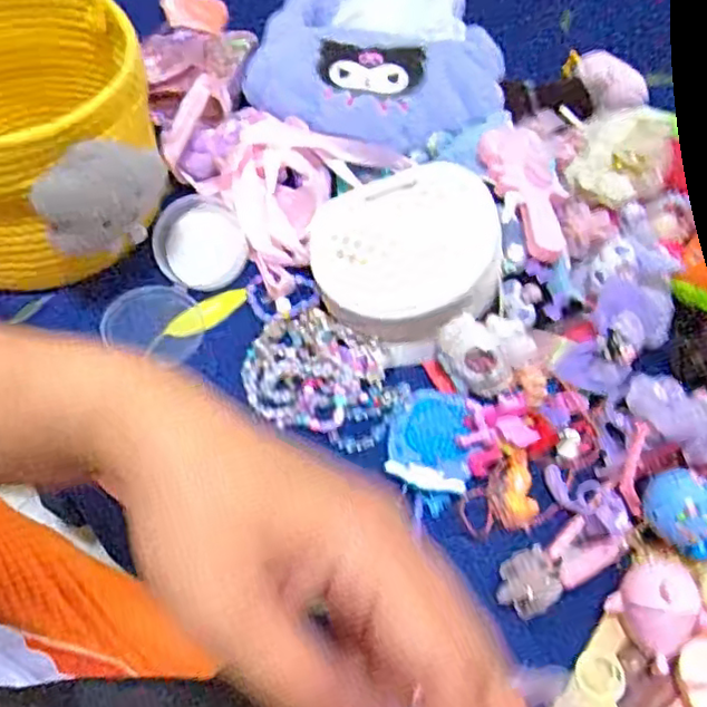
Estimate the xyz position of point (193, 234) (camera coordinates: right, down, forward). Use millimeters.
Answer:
(-143, -106, 631)

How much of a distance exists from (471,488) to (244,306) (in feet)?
0.83

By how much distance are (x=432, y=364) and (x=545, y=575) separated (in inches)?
7.31

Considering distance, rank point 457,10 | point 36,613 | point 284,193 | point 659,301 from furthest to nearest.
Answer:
point 457,10, point 284,193, point 659,301, point 36,613

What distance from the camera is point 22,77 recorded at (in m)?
0.65

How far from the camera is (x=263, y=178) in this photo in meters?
0.62

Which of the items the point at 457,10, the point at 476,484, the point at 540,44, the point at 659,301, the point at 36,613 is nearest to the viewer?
the point at 36,613

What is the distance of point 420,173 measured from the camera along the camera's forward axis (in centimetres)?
58.0

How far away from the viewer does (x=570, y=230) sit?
1.980ft

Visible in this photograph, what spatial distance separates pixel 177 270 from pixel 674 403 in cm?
42.6

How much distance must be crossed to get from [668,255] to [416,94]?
0.27m

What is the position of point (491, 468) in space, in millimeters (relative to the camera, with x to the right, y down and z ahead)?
(104, 87, 533)

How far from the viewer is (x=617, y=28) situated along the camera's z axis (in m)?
0.86

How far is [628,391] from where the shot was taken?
53.6 centimetres

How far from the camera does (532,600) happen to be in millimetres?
469

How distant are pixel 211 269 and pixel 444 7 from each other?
371 mm

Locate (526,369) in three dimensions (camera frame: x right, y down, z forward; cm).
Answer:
(13.6, 1.3, 55.4)

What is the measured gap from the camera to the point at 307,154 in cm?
62.9

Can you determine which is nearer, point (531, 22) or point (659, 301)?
point (659, 301)

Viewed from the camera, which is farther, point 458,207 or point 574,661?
point 458,207

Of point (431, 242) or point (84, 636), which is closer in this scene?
point (84, 636)

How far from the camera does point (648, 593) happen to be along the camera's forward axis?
1.502ft

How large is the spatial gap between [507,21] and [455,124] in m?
0.29
